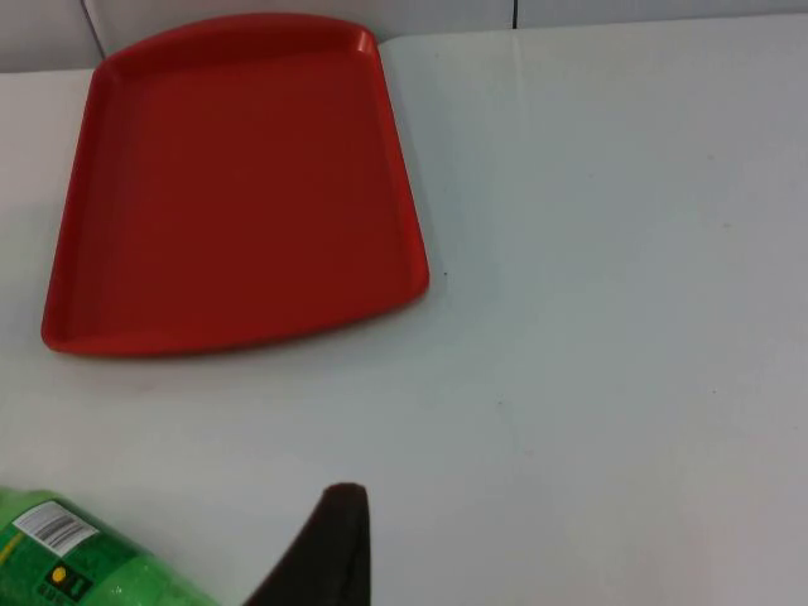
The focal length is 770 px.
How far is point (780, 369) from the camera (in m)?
0.460
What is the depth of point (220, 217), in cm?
57.9
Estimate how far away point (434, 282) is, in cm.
52.4
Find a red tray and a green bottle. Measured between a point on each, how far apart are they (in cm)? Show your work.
Red tray: at (240, 211), depth ≈ 58.1 cm
Green bottle: at (63, 558), depth ≈ 35.4 cm
Gap in the image plane ≈ 19.5 cm
Depth gap = 58.1 - 35.4 = 22.7 cm
Straight-line distance = sqrt(gap in the image plane^2 + depth gap^2) = sqrt(19.5^2 + 22.7^2) = 29.9 cm
